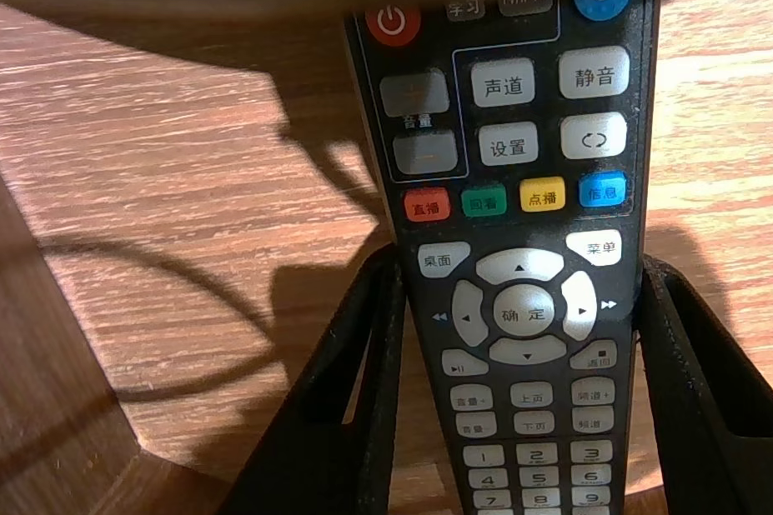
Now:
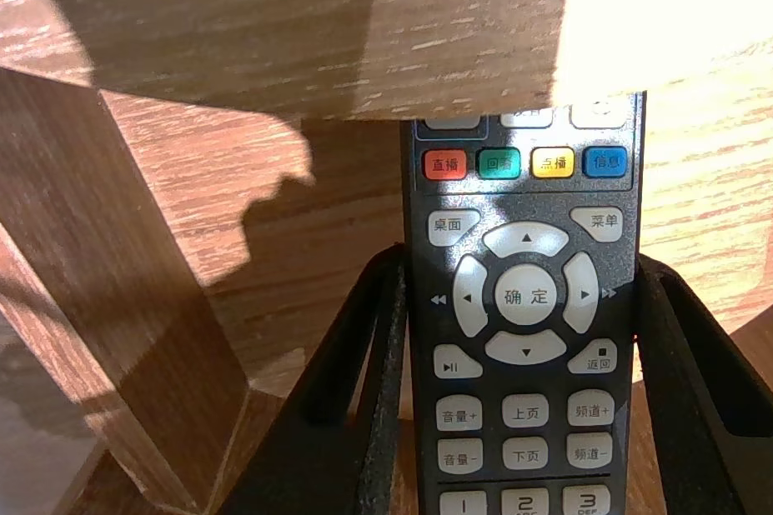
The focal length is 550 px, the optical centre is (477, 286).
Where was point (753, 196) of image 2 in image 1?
out of view
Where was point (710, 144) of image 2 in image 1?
[750, 190]
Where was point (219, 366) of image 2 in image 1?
[88, 421]
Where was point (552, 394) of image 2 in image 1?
moved
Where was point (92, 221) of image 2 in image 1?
out of view
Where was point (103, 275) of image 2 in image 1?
out of view
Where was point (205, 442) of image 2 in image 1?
out of view
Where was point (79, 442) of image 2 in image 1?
hidden
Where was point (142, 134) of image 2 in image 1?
out of view
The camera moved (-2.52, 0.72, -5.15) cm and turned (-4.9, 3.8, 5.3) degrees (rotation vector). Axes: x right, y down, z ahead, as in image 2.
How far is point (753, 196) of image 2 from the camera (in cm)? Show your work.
Same point in image 1: out of view, so can't triangulate
Depth by eye: about 21.7 cm
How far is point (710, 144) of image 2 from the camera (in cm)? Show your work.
Same point in image 1: (750, 190)
Lens distortion: small
Without the rotation = (750, 190) rotated by (4.9, -3.8, -5.3) degrees = (699, 121)
Disparity in y = 121 - 144 = -23 px
Pixels from centre = 121 - 286 = -165 px
Depth = (focal length * move down - pixels from centre * move ahead) / disparity = (550 * 0.72 - (-165) * (-5.15)) / (-23) = (396 - 849.75) / (-23) = -453.75 / (-23) = 19.7 cm
